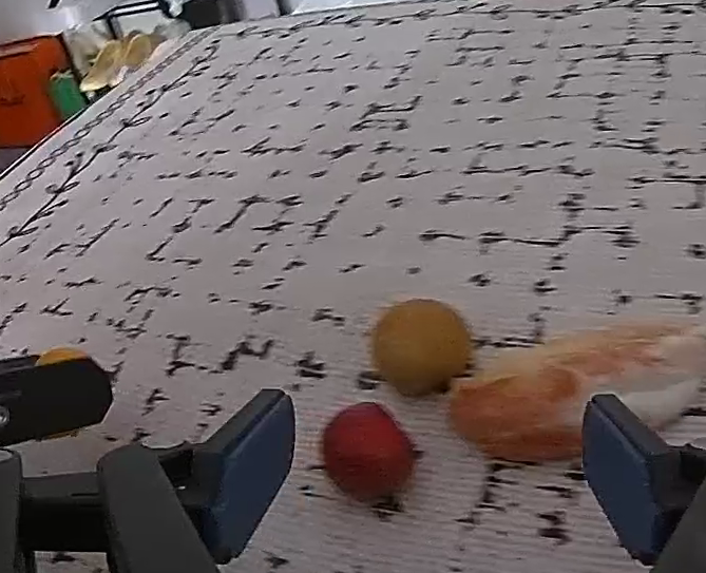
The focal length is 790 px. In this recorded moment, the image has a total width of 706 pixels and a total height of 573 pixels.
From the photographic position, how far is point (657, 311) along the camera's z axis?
21.3 centimetres

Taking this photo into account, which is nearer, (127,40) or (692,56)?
(692,56)

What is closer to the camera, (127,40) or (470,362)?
(470,362)

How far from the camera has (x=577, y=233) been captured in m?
0.244

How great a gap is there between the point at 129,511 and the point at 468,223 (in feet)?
0.652

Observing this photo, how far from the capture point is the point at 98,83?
201.5 cm

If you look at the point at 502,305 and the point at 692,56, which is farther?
the point at 692,56

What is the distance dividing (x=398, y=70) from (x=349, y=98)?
32 mm

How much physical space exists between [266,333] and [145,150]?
0.617 ft

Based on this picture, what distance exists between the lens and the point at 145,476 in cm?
8.9

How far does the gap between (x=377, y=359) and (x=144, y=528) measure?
0.466ft

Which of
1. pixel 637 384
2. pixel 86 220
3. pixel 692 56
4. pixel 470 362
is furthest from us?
pixel 86 220

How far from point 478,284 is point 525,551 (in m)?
0.093

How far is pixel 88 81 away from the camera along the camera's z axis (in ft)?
6.657

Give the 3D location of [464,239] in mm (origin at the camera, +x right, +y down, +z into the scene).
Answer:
(37, -16, 258)

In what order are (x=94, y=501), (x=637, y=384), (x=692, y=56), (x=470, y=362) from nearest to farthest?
(x=94, y=501)
(x=637, y=384)
(x=470, y=362)
(x=692, y=56)

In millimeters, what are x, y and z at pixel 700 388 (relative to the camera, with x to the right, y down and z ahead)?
(86, 27, 182)

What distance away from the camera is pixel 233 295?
0.267 m

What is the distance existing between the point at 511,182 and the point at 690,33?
0.152 metres

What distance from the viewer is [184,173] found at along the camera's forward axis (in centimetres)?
36.2

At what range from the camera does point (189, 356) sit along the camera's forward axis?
9.97 inches

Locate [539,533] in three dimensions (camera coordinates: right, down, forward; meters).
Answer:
(0.042, 0.058, 0.174)

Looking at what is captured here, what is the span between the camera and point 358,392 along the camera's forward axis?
0.226 meters
